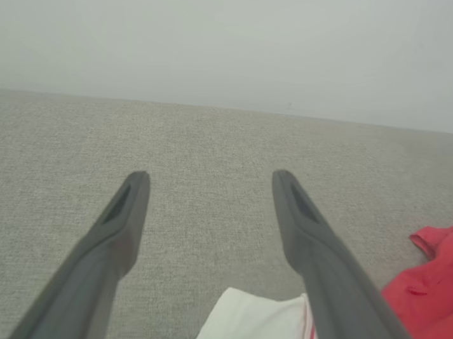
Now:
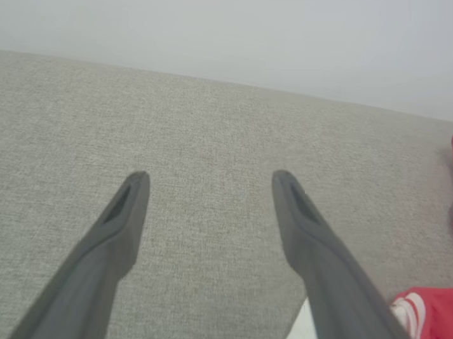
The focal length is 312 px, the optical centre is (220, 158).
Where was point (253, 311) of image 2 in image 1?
[185, 324]
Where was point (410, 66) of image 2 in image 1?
[352, 77]
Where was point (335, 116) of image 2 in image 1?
[277, 131]
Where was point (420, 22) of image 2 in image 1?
[356, 36]
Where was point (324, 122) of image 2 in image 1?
[266, 138]
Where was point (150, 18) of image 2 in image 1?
[101, 45]
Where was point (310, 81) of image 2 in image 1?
[261, 96]
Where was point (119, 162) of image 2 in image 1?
[64, 194]
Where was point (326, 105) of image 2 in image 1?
[270, 120]
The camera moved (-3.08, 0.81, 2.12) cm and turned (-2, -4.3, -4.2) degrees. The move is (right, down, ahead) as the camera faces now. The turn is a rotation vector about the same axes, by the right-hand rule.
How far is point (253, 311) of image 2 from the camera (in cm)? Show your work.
Same point in image 1: (185, 324)
Lens distortion: small
Corrected for the turn = (185, 324) rotated by (2, 4.3, 4.2) degrees = (198, 307)
Parallax in x = 198 - 253 = -55 px
Pixels from centre = 198 - 220 = -22 px
Depth = (focal length * move right - pixels from centre * move ahead) / parallax = (312 * (-3.08) - (-22) * 2.12) / (-55) = (-960.96 - (-46.64)) / (-55) = -914.32 / (-55) = 16.6 cm
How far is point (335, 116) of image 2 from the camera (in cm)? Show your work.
Same point in image 1: (277, 131)
Lens distortion: small
Corrected for the turn = (277, 131) rotated by (2, 4.3, 4.2) degrees = (304, 125)
Parallax in x = 304 - 335 = -31 px
Pixels from centre = 304 - 220 = 84 px
Depth = (focal length * move right - pixels from centre * move ahead) / parallax = (312 * (-3.08) - 84 * 2.12) / (-31) = (-960.96 - 178.08) / (-31) = -1139.04 / (-31) = 36.7 cm
